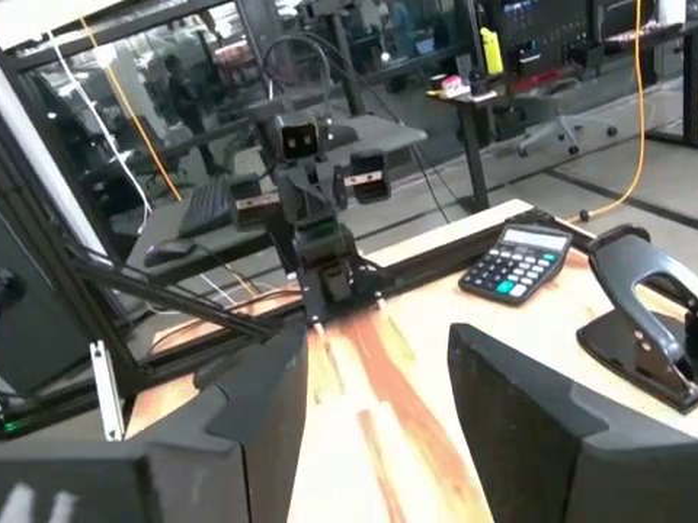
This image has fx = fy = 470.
Pixel (122, 435) lies at roughly 0.652 m from the camera.
In this image, the depth of pixel (359, 358) is roughly 0.658 m.
Measured from the camera, pixel (272, 439) is 0.070 m away.
